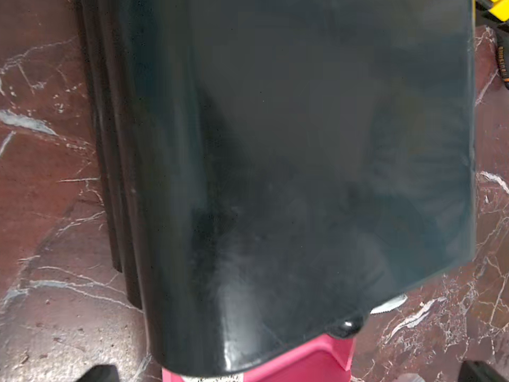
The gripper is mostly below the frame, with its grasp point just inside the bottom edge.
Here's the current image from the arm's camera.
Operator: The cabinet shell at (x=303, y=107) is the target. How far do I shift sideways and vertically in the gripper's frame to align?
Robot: right by 6 millimeters, up by 47 millimeters
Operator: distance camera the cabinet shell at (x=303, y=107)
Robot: about 139 millimeters
